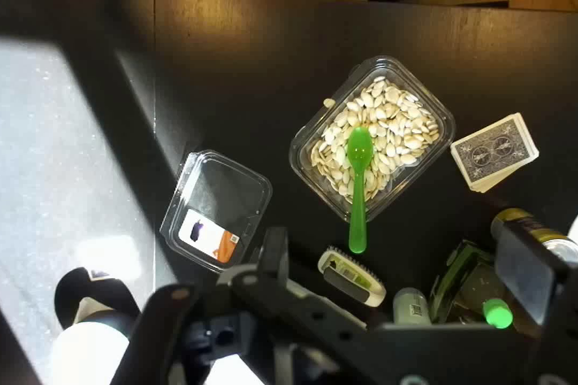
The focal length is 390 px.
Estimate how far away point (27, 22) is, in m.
0.606
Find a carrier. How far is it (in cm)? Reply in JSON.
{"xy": [412, 307], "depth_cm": 50.7}
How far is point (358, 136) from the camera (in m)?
0.536
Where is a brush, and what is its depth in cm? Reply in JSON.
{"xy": [354, 275], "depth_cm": 55.2}
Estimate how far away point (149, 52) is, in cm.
58.1
